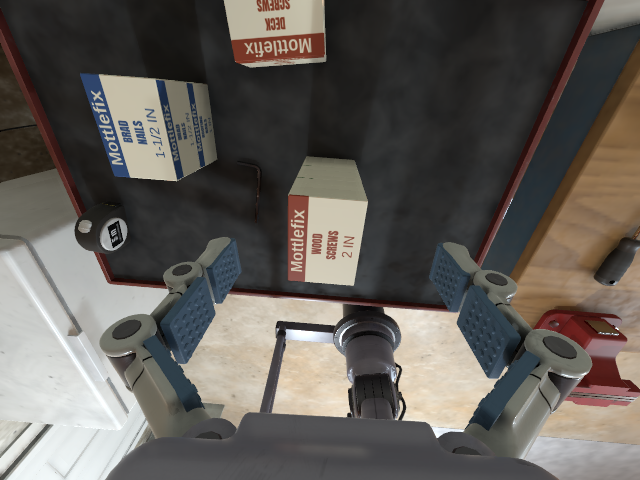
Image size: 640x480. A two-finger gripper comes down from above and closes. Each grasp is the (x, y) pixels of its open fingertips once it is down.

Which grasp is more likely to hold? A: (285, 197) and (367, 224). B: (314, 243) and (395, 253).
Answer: A

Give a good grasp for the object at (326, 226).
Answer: [[283, 227], [367, 233]]

